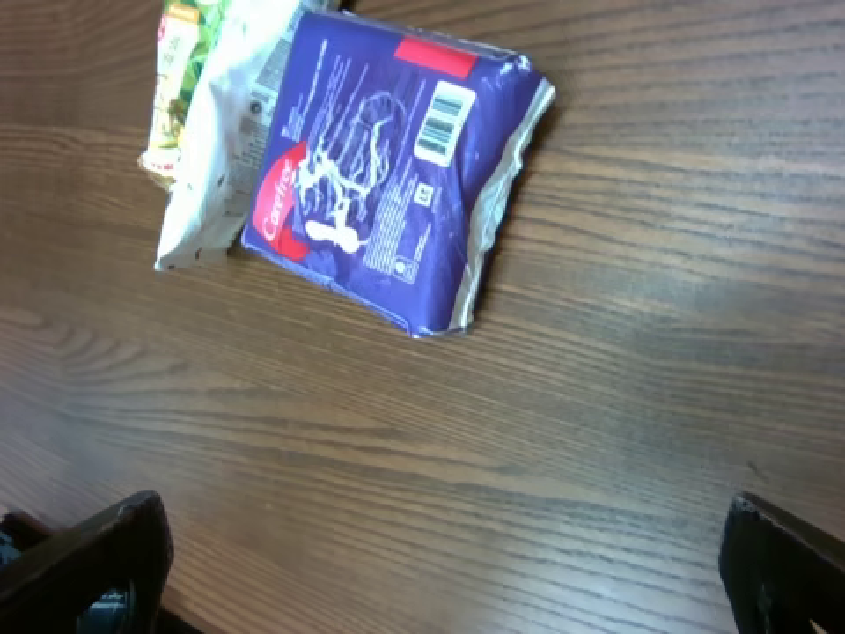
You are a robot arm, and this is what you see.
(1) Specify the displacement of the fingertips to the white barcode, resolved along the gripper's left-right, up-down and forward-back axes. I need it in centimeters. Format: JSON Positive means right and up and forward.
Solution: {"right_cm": 0.4, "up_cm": 5.4, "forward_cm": 18.3}
